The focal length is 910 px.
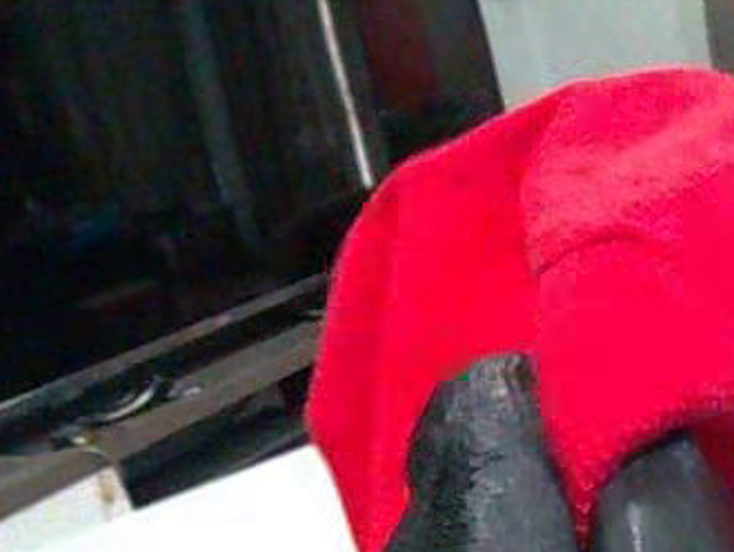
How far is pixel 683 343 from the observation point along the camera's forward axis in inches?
2.87

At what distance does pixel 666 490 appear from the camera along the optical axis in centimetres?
6.3

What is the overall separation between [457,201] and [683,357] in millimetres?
68

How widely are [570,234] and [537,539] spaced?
0.109ft

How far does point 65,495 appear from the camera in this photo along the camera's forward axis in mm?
1233

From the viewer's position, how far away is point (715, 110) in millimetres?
106

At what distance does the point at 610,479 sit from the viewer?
6.6cm

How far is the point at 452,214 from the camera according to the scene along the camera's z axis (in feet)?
0.446

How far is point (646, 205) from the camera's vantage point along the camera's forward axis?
0.084 m

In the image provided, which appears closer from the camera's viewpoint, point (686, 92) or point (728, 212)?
point (728, 212)

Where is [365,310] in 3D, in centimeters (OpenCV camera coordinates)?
(0.0, 0.6, 14.6)

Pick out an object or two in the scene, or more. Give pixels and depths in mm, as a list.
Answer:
- red cloth (692, 303): 77 mm

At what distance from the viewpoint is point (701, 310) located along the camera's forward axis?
7.7 cm

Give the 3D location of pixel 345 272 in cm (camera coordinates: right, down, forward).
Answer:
(-0.3, 0.0, 15.0)
